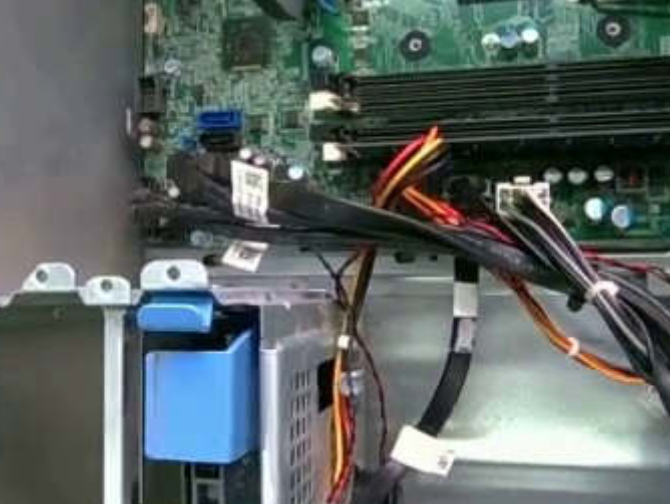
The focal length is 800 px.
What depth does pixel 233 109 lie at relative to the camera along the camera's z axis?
0.330 m

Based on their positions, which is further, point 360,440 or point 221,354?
point 360,440

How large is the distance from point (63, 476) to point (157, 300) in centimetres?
12.3

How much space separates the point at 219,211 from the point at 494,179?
107mm

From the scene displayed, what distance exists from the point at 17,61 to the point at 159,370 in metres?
0.128

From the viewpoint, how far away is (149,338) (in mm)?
195

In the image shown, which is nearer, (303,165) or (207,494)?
(207,494)

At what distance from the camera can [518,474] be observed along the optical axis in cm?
32.3

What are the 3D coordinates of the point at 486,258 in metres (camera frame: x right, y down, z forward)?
(0.047, 0.002, 0.255)

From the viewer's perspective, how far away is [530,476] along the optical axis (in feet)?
1.056

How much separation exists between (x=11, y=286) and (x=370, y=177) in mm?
144

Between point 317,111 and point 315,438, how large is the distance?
0.134 m

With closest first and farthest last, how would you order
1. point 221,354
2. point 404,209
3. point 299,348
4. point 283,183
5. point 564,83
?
point 221,354, point 299,348, point 283,183, point 404,209, point 564,83

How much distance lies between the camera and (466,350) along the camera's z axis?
0.271 meters

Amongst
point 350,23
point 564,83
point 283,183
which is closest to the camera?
point 283,183

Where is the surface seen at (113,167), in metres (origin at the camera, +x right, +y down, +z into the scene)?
(-0.090, -0.034, 0.318)

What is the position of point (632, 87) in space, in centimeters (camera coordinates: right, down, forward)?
(10.9, -6.1, 29.9)

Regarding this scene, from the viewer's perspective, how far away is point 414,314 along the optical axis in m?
0.332

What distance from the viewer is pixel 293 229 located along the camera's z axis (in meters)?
0.262

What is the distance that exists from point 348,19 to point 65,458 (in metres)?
0.203

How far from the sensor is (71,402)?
288 millimetres

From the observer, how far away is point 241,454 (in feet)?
0.626

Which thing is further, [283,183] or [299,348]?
[283,183]
